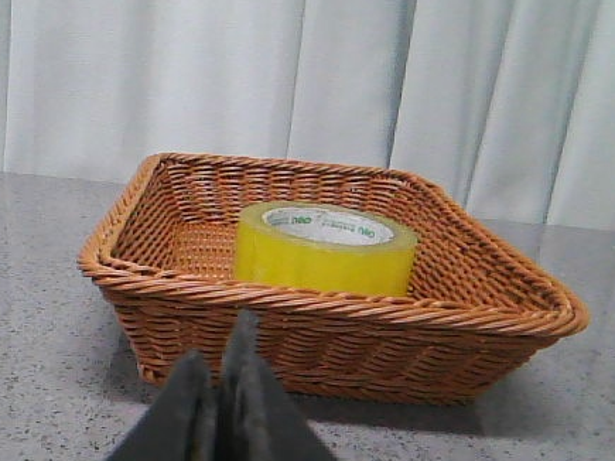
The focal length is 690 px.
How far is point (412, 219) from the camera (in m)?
0.554
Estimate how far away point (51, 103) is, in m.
0.764
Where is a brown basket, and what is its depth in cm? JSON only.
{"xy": [478, 308], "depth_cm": 30.9}
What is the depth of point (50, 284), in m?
0.470
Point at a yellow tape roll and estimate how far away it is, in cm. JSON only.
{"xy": [308, 245], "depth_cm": 38.6}
